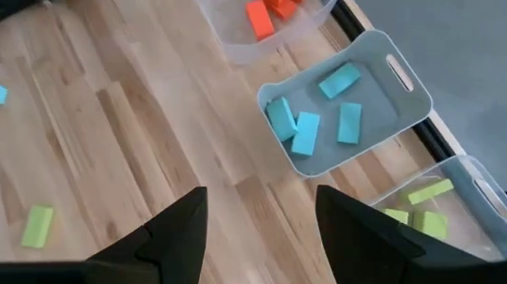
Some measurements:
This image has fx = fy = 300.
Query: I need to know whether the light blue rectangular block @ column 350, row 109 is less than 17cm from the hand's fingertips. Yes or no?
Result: no
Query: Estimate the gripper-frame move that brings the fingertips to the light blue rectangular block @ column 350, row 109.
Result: 15.8cm to the right, 5.1cm down, 34.7cm forward
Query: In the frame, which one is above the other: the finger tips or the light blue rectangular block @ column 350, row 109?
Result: the light blue rectangular block @ column 350, row 109
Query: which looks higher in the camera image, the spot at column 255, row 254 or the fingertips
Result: the fingertips
